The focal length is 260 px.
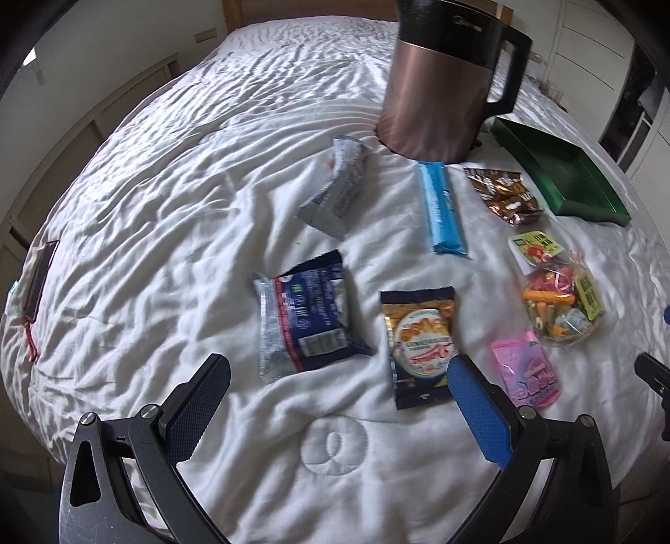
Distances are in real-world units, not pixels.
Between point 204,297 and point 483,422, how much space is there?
0.214m

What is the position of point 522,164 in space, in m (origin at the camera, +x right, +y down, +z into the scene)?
(0.293, -0.186, 0.294)

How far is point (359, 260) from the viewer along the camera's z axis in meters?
0.217

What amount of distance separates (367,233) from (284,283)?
9.0cm

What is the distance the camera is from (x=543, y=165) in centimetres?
31.1

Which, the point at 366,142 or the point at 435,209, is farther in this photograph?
the point at 366,142

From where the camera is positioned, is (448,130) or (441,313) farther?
(448,130)

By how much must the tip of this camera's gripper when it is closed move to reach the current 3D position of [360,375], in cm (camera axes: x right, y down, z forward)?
(1.7, 3.0, 4.0)

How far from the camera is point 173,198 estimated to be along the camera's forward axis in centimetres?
25.6

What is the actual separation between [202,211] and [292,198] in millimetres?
100

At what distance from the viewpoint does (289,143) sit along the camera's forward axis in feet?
0.938

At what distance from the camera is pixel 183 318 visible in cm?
19.8

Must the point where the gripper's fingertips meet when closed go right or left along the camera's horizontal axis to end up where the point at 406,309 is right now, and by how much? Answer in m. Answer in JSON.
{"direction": "right", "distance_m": 0.051}

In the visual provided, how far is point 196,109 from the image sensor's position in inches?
15.90

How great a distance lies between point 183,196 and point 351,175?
198 mm

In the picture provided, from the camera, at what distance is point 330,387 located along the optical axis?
168 millimetres

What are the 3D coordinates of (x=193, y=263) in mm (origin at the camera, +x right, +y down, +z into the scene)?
(-138, -19, 221)

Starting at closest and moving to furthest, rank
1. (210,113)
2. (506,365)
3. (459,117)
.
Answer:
1. (506,365)
2. (459,117)
3. (210,113)

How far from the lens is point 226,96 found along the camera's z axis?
0.420 m

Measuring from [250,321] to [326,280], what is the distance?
67 mm

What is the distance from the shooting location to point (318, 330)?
0.170 meters

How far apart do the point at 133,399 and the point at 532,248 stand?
39.7 cm

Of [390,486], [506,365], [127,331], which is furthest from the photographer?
[127,331]

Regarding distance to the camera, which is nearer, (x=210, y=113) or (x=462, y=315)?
(x=462, y=315)

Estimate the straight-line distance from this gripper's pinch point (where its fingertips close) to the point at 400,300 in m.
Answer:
0.082

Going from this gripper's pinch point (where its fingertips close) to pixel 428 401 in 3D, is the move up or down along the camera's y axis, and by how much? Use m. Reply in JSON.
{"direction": "down", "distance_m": 0.047}

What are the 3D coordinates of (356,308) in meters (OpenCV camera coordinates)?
(0.016, 0.020, 0.199)
